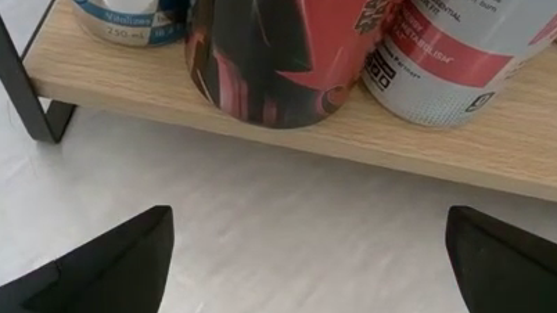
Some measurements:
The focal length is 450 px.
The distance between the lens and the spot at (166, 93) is 6.4 inches.
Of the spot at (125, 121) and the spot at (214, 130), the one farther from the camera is the spot at (125, 121).
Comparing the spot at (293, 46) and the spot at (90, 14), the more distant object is the spot at (90, 14).
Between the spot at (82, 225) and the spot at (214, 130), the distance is 2.7 inches.
